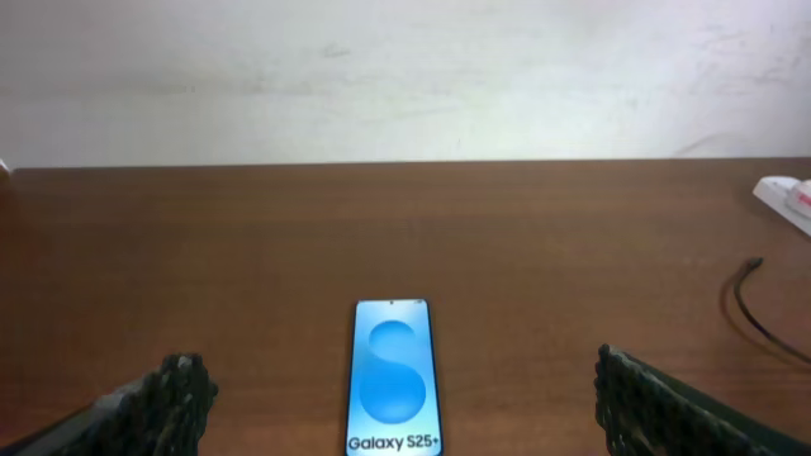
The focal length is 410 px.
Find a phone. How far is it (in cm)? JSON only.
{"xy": [393, 423], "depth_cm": 32.5}
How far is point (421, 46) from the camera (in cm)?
55.9
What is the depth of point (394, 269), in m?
0.473
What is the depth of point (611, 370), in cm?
9.0
